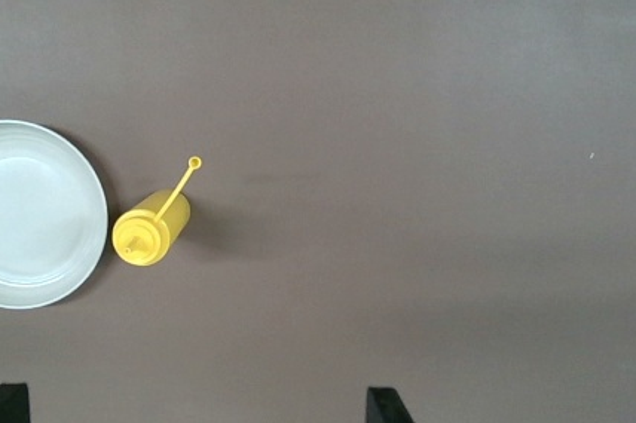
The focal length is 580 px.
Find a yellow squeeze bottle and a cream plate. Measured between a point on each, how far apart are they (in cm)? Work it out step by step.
Yellow squeeze bottle: pixel (146, 229), depth: about 45.6 cm
Cream plate: pixel (11, 199), depth: about 60.4 cm
Gap in the image plane: about 16.9 cm
Depth gap = 60.4 - 45.6 = 14.8 cm
Distance = sqrt(gap in the image plane^2 + depth gap^2) = sqrt(16.9^2 + 14.8^2) = 22.5 cm
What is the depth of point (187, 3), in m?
0.575
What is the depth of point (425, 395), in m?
0.623
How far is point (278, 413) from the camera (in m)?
0.631
